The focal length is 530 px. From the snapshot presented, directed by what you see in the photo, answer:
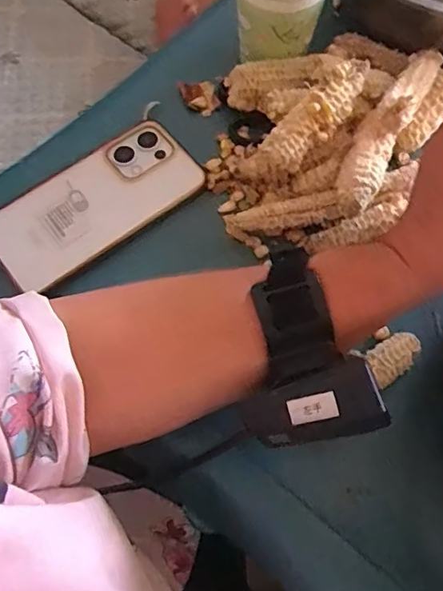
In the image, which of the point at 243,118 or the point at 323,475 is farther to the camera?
the point at 243,118

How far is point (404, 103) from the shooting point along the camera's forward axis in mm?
348

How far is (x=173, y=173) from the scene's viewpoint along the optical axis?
1.289 feet

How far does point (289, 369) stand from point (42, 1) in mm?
830

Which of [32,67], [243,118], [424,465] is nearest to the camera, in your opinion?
[424,465]

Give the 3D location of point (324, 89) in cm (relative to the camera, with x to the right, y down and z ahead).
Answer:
(6.8, -13.6, 35.1)

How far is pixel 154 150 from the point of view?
399mm

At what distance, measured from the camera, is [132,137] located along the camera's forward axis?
399mm

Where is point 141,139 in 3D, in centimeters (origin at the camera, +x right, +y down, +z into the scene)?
(-6.1, -11.9, 40.2)

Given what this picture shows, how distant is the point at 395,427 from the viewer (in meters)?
0.317

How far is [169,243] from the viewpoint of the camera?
14.74 inches

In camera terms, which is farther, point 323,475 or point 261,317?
point 323,475

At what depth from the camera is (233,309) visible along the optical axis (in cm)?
27.6

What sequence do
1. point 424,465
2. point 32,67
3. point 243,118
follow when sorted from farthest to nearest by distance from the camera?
point 32,67, point 243,118, point 424,465

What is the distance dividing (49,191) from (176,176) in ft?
0.306

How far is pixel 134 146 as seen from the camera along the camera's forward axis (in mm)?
399

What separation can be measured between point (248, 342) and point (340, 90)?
0.190m

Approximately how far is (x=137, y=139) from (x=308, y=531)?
0.963 feet

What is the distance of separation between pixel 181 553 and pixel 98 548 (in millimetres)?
212

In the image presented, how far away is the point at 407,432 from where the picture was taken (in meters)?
0.314

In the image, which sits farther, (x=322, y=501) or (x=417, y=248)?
(x=322, y=501)

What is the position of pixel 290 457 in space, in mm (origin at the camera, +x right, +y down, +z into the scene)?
(41, 96, 321)

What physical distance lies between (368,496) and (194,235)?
19.8 centimetres
